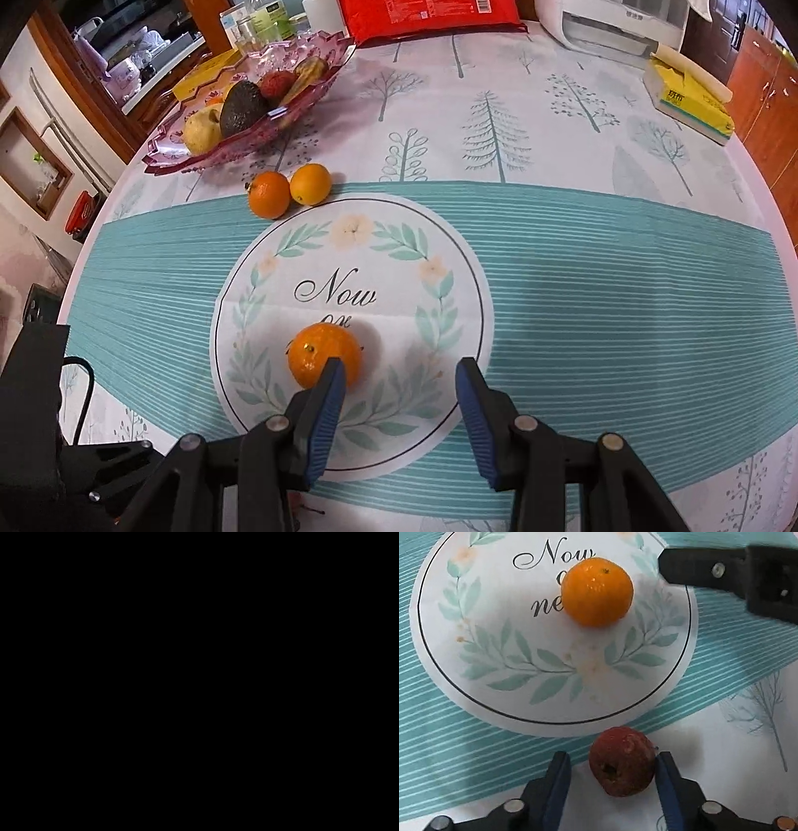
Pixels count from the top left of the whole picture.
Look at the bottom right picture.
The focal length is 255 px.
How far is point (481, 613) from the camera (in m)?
0.131
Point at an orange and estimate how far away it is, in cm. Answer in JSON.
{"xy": [597, 592], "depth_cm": 12.2}
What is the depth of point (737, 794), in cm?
15.6
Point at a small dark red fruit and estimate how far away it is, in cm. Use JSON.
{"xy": [622, 761], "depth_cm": 10.9}
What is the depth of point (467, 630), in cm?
12.7
